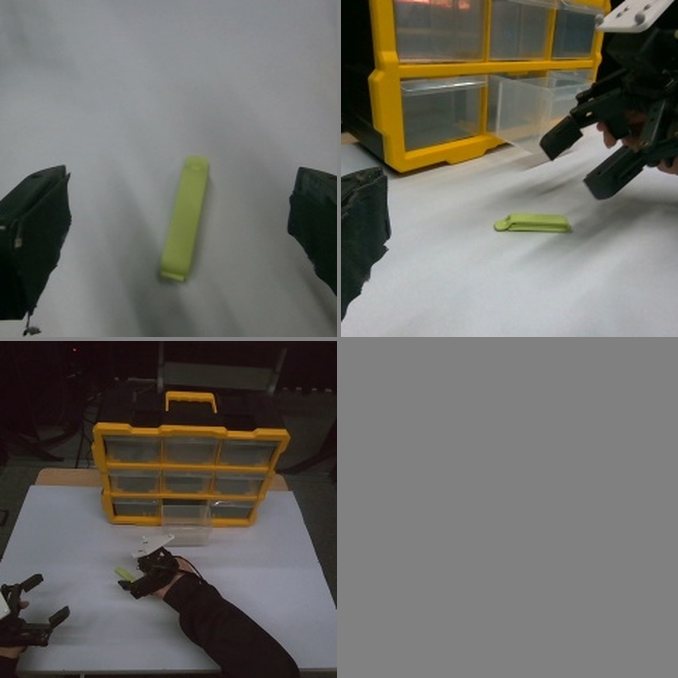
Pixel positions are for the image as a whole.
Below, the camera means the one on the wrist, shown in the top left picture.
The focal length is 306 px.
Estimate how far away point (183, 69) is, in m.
0.21
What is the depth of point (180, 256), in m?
0.14
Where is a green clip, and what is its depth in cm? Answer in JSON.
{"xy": [185, 217], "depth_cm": 14.6}
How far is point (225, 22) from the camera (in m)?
0.24
